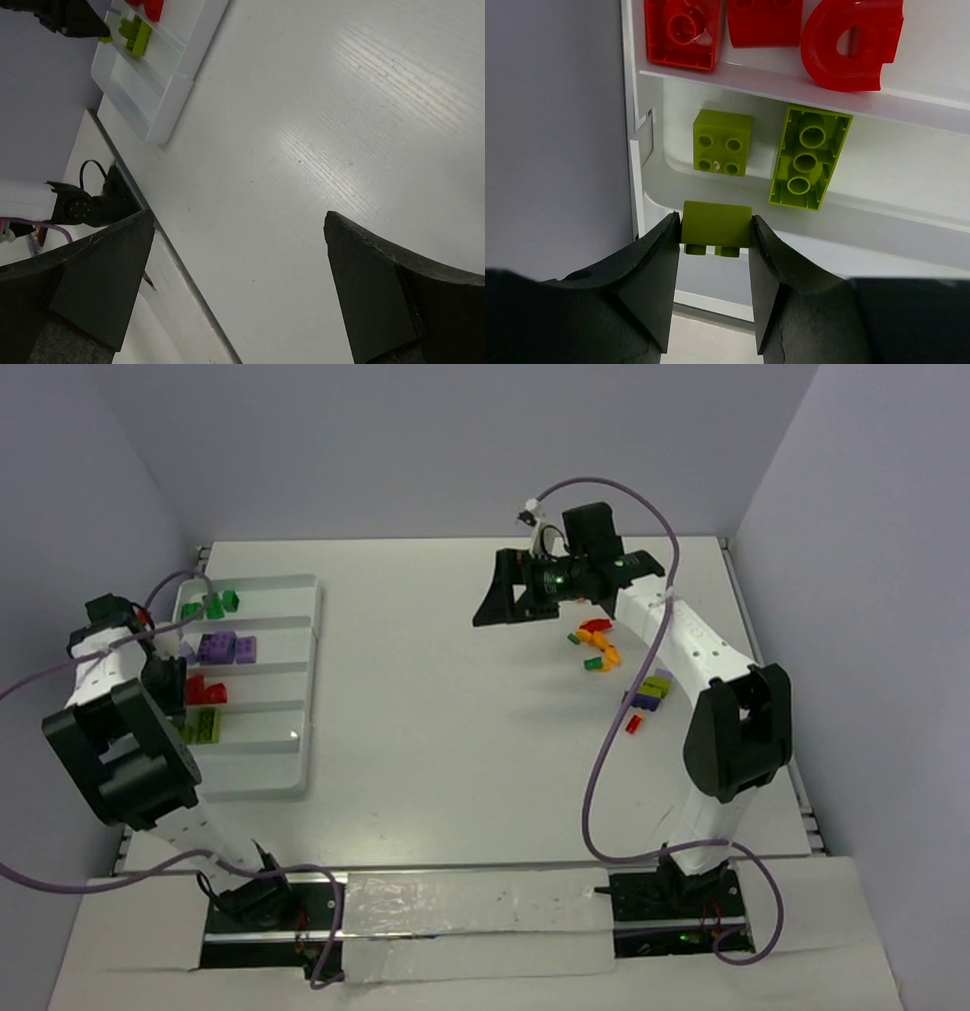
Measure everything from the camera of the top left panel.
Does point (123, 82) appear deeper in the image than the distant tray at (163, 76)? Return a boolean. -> True
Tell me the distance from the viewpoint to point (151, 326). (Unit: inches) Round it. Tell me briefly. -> Point (151, 326) is at a depth of 24 inches.
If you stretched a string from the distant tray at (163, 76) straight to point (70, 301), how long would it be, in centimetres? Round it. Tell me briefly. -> Straight-line distance, the distant tray at (163, 76) to point (70, 301): 50 centimetres.
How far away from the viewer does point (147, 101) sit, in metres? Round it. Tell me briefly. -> From where the picture was taken, point (147, 101) is about 0.56 metres away.
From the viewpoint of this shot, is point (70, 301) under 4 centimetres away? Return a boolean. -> False
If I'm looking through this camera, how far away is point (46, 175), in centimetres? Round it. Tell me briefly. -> From the viewpoint of this photo, point (46, 175) is 80 centimetres away.
